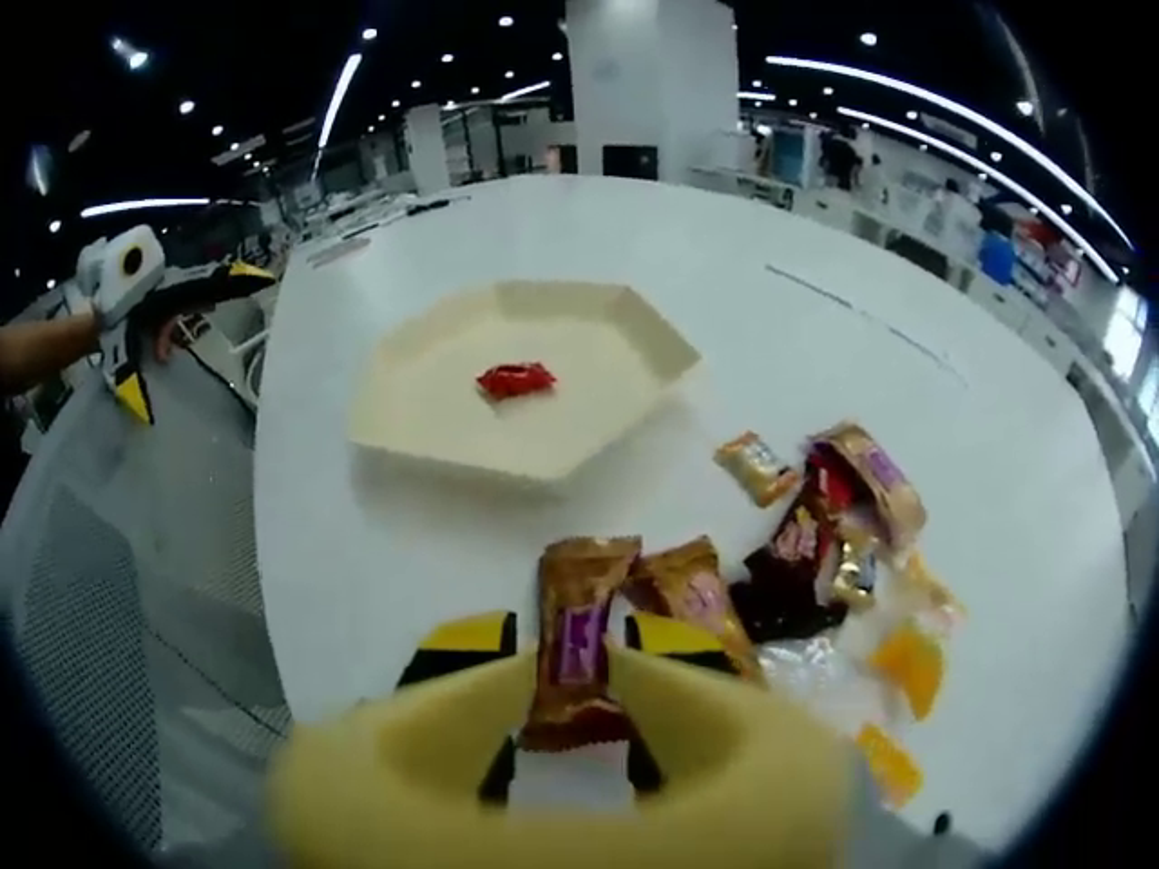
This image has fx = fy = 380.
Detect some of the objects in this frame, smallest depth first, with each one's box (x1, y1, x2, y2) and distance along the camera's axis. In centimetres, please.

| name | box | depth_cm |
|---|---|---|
| clear plastic wrapper | [757, 635, 909, 737] | 10.2 |
| red wrapped candy | [476, 362, 556, 402] | 22.2 |
| cream hexagonal tray | [350, 281, 699, 483] | 25.3 |

